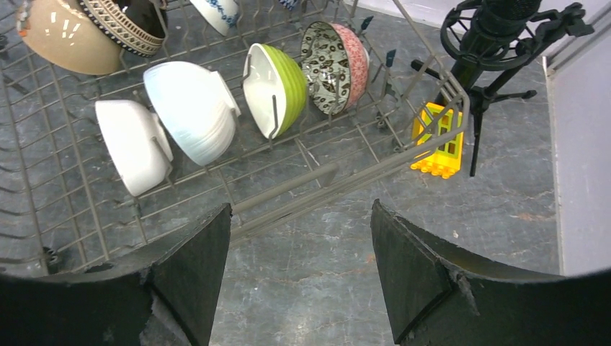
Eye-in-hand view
With respect to the gripper tips, the lateral displacement of the red-patterned bowl near column 336, row 63 is 4 cm right.
Centering the tool tip on the floral blue-and-white bowl near column 228, row 16 calls for a sideways translation of 10 cm left.
Depth-wise, along the approach, the floral blue-and-white bowl near column 228, row 16 lies in front of the fingers by 35 cm.
To center on the rack near column 75, row 223, the arm must translate left.
